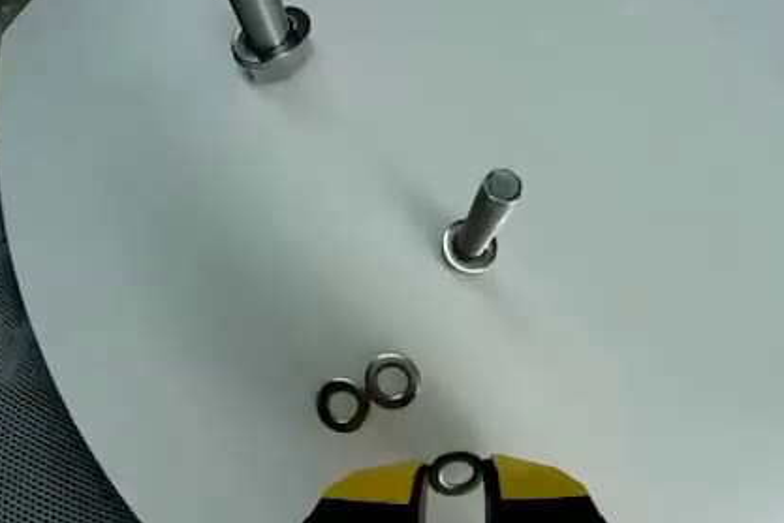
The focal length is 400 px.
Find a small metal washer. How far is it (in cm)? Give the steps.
Location: (390, 360)
Endpoints: (365, 381), (420, 381)
Apparent size = 420 - 365 = 55 px
True size ≈ 2.0 cm
Depth = focal length × true size / apparent size = 400 × 2.0 / 55 = 14.5 cm
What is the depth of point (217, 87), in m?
0.154
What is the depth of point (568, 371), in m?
0.146
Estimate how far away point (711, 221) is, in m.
0.162
